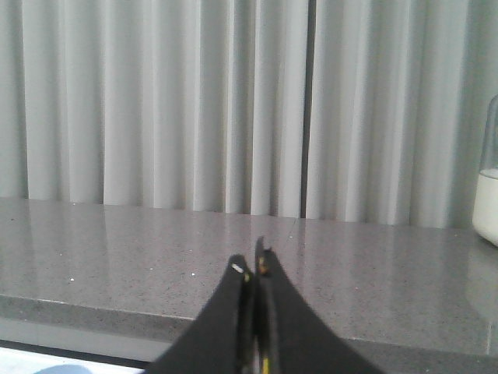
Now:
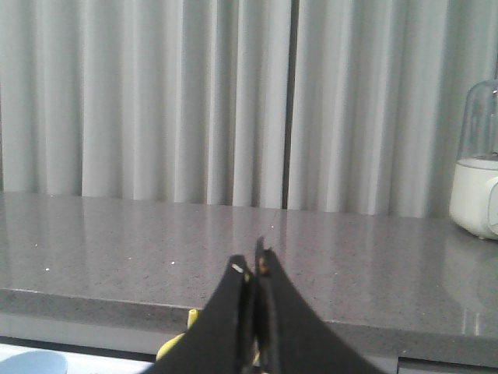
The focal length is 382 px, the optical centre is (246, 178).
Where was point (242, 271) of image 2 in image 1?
on the gripper
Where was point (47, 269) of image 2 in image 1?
[71, 279]
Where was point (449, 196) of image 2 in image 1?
[472, 206]
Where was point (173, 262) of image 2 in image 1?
[193, 274]
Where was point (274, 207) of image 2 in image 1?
[292, 216]
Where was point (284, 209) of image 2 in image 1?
[302, 218]
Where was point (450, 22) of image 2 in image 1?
[472, 30]
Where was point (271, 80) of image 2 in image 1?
[289, 90]
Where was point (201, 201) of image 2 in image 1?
[220, 210]
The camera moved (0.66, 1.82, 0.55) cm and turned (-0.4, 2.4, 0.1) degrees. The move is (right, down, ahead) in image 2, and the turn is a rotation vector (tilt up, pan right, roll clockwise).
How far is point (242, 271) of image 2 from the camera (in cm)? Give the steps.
In image 1: it moves with the camera, so can't triangulate
Depth by eye ~ 10.0 cm
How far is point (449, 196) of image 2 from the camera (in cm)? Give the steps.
In image 1: (472, 206)
Lens distortion: small
Corrected for the turn = (472, 206) rotated by (0.4, -2.4, -0.1) degrees = (451, 202)
Disparity in y = 202 - 196 = 6 px, too small to triangulate
Depth by eye ~ 110.7 cm
